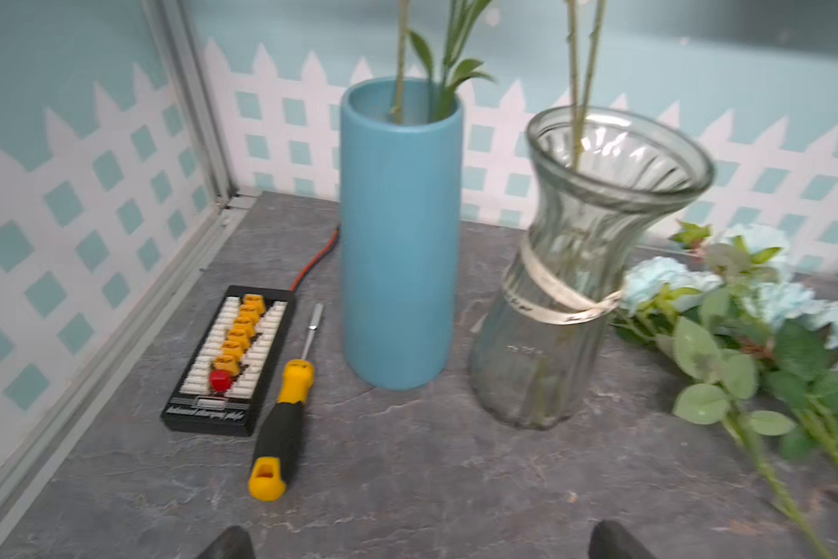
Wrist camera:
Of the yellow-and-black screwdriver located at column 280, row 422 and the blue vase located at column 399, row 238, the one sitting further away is the yellow-and-black screwdriver.
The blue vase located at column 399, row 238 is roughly 8.0 cm across.
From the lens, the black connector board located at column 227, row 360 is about 33.2 cm away.
